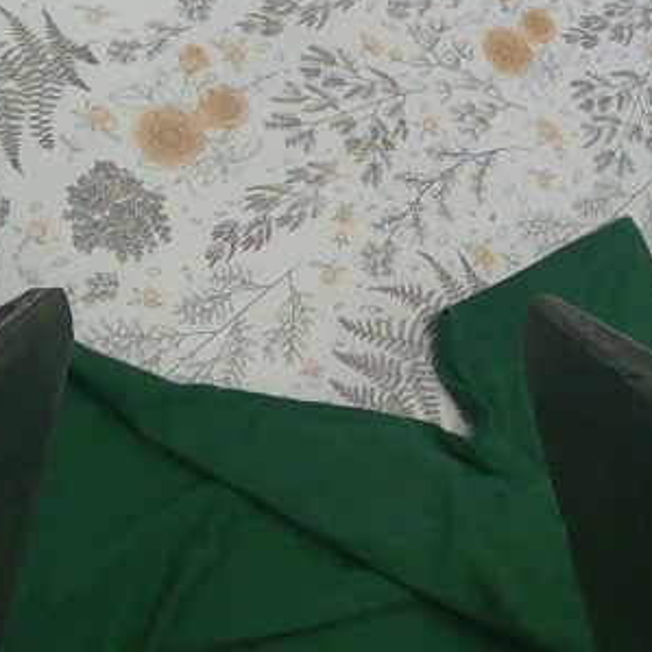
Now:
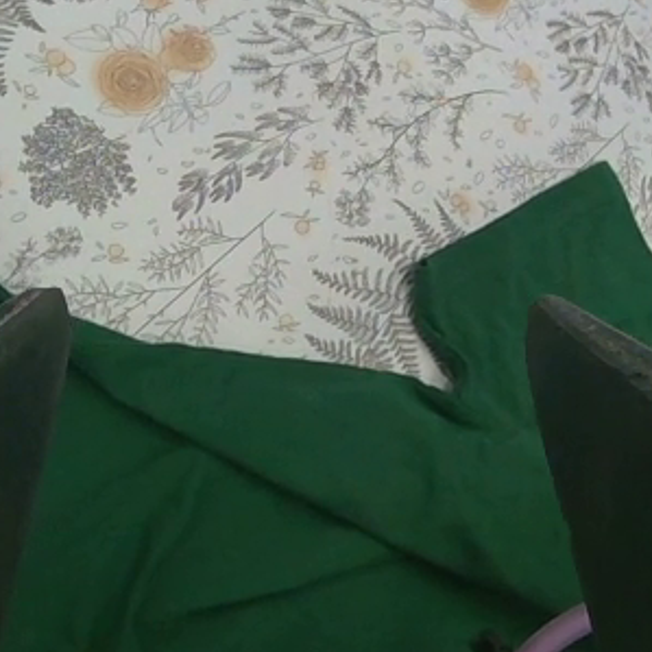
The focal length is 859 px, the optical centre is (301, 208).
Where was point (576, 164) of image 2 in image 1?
[599, 219]
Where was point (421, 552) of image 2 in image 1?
[439, 596]
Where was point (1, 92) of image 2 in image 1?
[48, 146]
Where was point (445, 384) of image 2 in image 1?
[466, 431]
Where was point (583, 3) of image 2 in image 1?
[607, 63]
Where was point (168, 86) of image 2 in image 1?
[204, 141]
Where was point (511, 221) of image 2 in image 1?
[533, 273]
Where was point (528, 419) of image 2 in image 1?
[549, 468]
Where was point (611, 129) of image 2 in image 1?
[635, 185]
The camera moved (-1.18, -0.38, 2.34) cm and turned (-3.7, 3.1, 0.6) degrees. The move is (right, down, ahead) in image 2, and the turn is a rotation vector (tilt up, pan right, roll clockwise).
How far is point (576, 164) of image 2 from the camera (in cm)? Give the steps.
Same point in image 1: (599, 219)
Lens distortion: small
With the camera's turn undone = (599, 219) rotated by (3.7, -3.1, -0.6) degrees = (548, 161)
Shift in x = 548 - 576 = -28 px
Pixels from centre = 548 - 301 = 247 px
Depth = (focal length × move right - pixels from centre × move ahead) / shift = (859 × (-1.18) - 247 × 2.34) / (-28) = (-1013.62 - 577.98) / (-28) = -1591.6 / (-28) = 56.8 cm
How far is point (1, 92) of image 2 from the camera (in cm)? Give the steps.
Same point in image 1: (48, 146)
Lens distortion: small
With the camera's turn undone = (48, 146) rotated by (3.7, -3.1, -0.6) degrees = (-6, 91)
Shift in x = -6 - 1 = -7 px, too small to triangulate
Depth ≈ 45.6 cm
